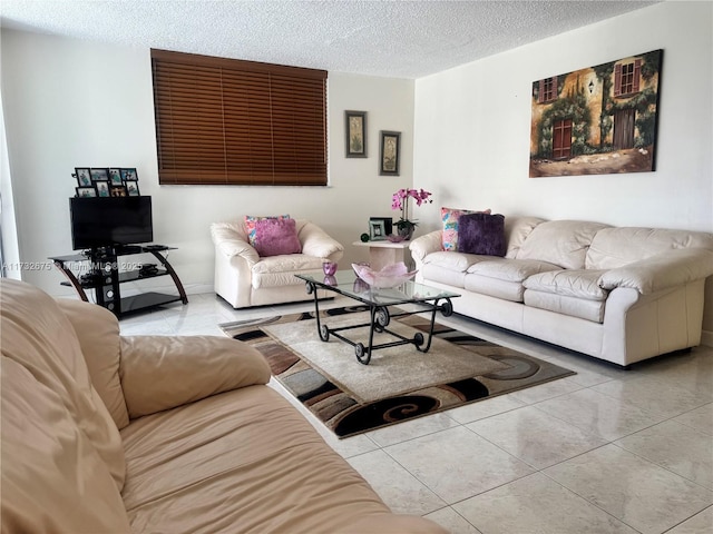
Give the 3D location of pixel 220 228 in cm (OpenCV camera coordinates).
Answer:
(-132, -37, 465)

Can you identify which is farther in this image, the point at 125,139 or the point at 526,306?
the point at 125,139

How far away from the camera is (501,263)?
3705 millimetres

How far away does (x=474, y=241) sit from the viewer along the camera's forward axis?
14.0 feet

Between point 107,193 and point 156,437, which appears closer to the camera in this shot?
point 156,437

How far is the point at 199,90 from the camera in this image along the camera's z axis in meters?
4.80

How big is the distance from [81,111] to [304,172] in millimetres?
2222

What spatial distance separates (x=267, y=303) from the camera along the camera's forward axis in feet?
14.4

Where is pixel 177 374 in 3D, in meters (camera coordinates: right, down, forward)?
(-0.57, 0.34, 1.53)

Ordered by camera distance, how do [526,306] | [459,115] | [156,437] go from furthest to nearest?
1. [459,115]
2. [526,306]
3. [156,437]

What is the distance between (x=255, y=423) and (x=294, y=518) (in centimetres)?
45

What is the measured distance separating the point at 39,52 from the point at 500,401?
15.2ft

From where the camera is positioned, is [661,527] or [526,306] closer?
[661,527]

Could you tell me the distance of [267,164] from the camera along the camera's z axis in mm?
5230

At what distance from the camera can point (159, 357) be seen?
1557mm

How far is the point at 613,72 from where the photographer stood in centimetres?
376

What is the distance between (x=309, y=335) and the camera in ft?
11.6

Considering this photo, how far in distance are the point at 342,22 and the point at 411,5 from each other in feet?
2.07

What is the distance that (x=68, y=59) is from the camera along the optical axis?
14.0 feet

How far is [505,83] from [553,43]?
57cm

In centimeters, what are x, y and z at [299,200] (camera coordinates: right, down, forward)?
(-65, -75, 543)

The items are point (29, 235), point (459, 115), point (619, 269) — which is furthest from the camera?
point (459, 115)

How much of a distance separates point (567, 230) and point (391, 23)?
2.20 m
